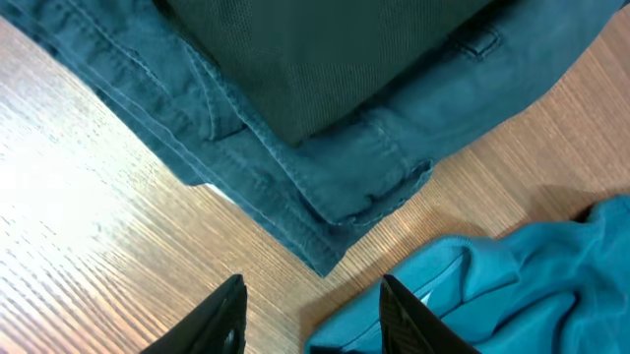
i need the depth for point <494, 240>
0.258 m
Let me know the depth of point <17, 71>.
0.194 m
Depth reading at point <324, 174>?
0.123 m
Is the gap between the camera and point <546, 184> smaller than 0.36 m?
Yep
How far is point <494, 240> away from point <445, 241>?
0.048 m
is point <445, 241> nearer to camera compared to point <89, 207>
Nope
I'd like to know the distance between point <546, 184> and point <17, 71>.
0.391 m
